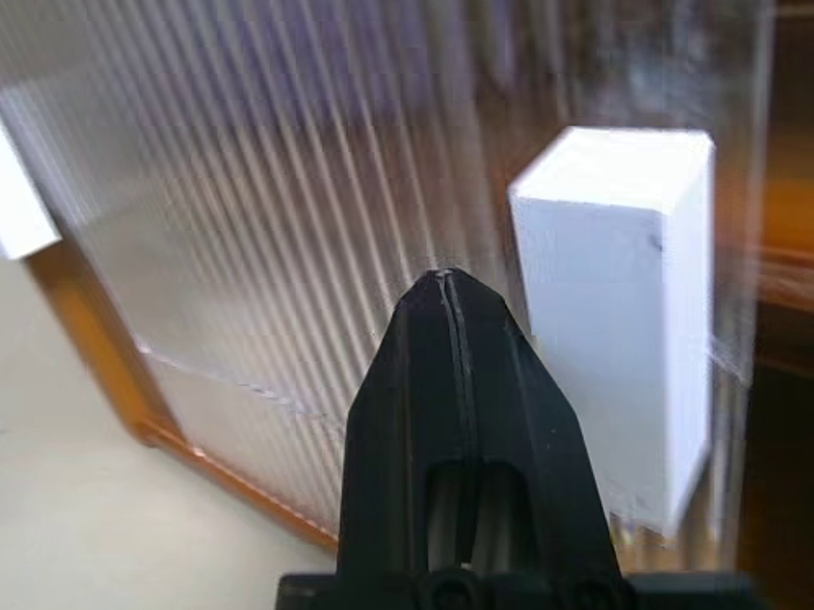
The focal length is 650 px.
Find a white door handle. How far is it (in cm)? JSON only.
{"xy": [620, 306], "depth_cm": 8.1}
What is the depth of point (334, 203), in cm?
14.2
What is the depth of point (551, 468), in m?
0.068
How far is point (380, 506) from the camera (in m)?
0.066
